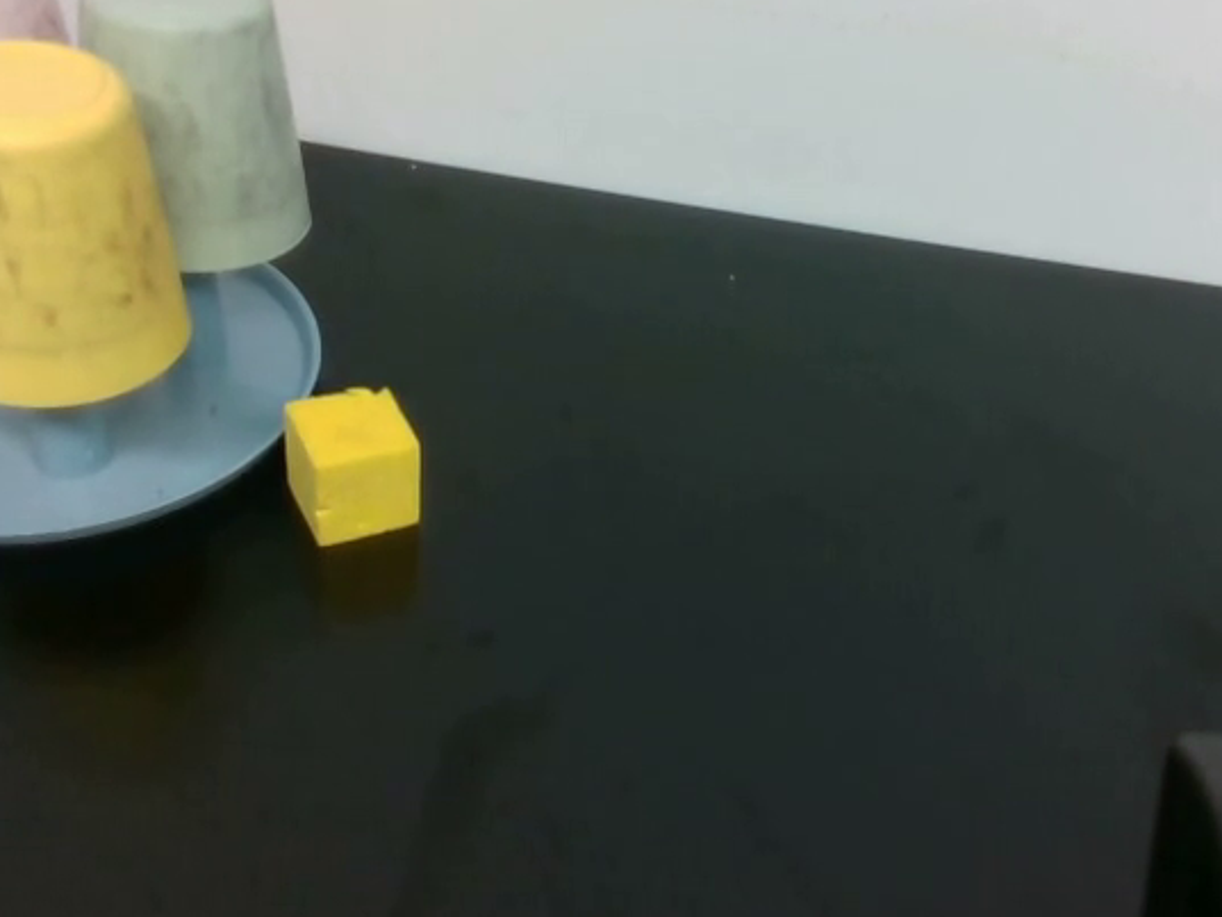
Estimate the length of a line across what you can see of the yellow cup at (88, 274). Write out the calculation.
Actual span ≈ 9.3 cm
Opposite edges: (88, 55), (88, 403)
Span in pixels = 403 - 55 = 348 px
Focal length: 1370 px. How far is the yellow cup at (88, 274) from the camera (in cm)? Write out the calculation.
Depth = focal length * actual span / span in pixels = 1370 * 9.3 / 348 = 36.6 cm
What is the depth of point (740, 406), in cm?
54.3
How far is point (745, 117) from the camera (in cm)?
63.0
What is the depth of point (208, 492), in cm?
45.8
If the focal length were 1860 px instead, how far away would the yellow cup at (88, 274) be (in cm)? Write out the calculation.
Depth = focal length * actual span / span in pixels = 1860 * 9.3 / 348 = 49.7 cm
